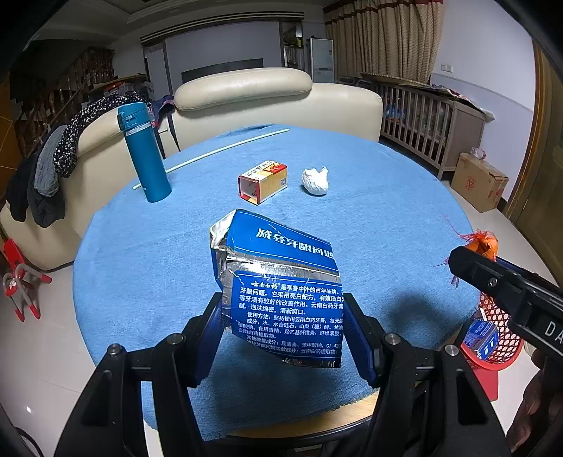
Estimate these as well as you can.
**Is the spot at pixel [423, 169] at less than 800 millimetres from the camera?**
yes

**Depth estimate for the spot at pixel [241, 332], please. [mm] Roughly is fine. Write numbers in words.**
one hundred five millimetres

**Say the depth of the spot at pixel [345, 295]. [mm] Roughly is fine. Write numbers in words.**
one hundred thirteen millimetres

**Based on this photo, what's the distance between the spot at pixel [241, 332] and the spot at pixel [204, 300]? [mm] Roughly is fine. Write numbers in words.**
one hundred fifty millimetres

